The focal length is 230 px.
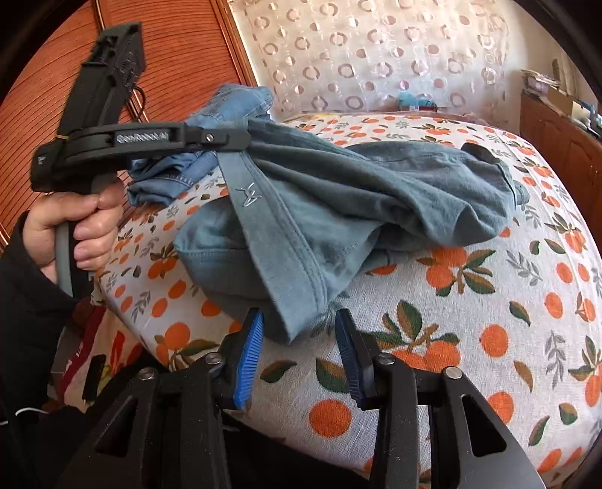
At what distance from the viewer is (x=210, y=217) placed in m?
0.147

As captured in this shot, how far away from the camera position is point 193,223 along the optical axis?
14.4 cm

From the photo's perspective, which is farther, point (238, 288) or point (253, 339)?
point (238, 288)

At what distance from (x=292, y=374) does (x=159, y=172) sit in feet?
1.171

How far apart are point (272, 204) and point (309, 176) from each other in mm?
31

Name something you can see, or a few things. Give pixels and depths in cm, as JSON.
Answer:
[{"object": "bed", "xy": [489, 301], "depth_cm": 10.8}]

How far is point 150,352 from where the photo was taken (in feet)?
0.511

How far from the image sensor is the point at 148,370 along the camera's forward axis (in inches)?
2.57

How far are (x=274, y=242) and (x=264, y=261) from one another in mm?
11

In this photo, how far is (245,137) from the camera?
0.174 m

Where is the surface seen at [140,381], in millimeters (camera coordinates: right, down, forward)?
(-56, 44, 59)

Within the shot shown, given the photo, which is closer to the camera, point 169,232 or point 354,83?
point 169,232

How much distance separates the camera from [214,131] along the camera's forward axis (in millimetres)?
154

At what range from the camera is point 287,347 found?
0.427 feet

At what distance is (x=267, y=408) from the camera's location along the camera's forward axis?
106 millimetres

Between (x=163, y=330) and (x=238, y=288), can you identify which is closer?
(x=238, y=288)

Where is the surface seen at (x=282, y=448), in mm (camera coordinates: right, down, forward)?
(-9, 102, 92)

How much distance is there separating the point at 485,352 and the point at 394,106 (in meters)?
2.154
